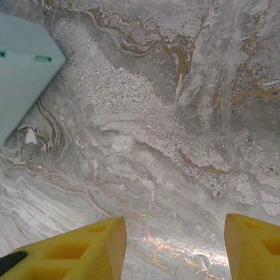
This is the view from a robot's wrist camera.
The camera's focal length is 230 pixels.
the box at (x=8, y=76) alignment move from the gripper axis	Left by 5.2 inches, up by 1.6 inches.
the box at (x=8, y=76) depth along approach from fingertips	4.6 inches.
